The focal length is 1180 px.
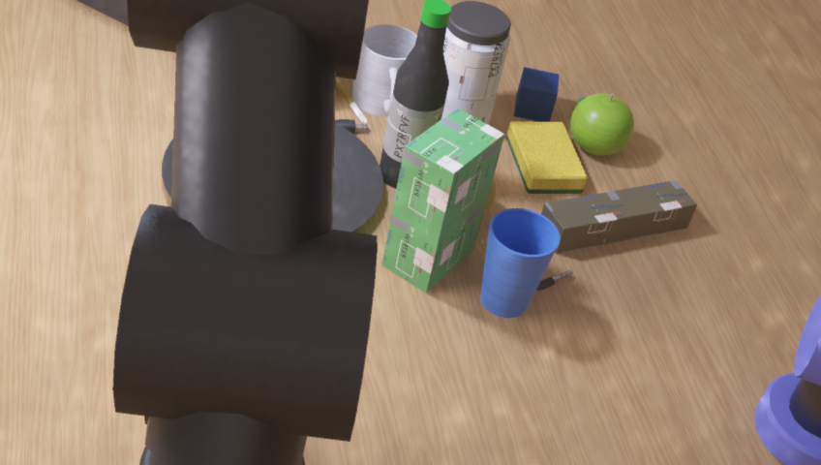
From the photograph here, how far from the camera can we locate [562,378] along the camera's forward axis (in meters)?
1.20

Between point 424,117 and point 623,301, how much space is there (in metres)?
0.30

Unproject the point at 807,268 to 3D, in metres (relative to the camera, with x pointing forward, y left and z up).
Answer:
(1.392, -0.467, -0.043)

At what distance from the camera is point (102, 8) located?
1.54m

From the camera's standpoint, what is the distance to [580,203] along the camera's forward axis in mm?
1352

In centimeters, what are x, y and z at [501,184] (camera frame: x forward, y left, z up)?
(141.8, -11.0, 5.7)

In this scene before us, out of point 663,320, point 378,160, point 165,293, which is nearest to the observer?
point 165,293

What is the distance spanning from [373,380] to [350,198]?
0.26 meters

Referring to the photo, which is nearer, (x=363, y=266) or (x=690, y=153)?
(x=363, y=266)

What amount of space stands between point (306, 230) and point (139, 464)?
0.50 m

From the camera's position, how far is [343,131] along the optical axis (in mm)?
1418

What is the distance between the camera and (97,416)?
1074mm

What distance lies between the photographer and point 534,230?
4.062 feet

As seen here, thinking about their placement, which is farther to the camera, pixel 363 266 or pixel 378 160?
pixel 378 160

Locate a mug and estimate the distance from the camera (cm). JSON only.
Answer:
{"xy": [380, 68], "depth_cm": 143.5}

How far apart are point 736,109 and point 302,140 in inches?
45.50

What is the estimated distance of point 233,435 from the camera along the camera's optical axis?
0.58 meters

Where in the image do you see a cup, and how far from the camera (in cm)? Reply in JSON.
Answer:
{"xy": [515, 269], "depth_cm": 119.4}

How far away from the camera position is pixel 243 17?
1.901ft
